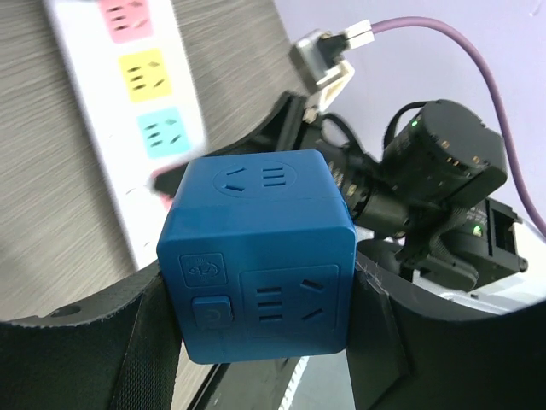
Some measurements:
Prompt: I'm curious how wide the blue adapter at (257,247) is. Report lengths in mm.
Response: 57 mm.

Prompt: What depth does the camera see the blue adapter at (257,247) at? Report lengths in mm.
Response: 95 mm.

